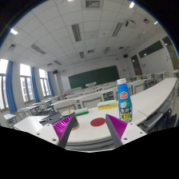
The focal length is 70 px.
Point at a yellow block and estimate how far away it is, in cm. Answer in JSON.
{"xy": [106, 105], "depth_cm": 50.5}
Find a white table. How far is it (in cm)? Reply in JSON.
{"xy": [88, 134], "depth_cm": 26.3}
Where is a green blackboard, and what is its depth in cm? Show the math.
Position in the image: (92, 78)
Opposite edges: (69, 83), (118, 72)
Size in pixels = sqrt((118 - 69)^2 + (83 - 72)^2) = 50 px
Physical size ≈ 448.4 cm
Depth = focal length * physical size / size in pixels = 70 * 448.4 / 50 = 627.8 cm
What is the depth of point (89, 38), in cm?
244.7
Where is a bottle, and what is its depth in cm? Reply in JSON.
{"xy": [123, 100], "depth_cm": 25.4}
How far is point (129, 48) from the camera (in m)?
3.894
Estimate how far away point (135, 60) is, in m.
4.720
